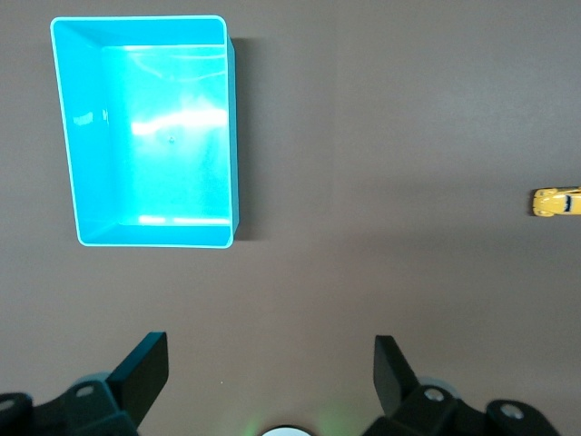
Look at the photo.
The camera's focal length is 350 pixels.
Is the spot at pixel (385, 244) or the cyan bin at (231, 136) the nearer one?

the cyan bin at (231, 136)

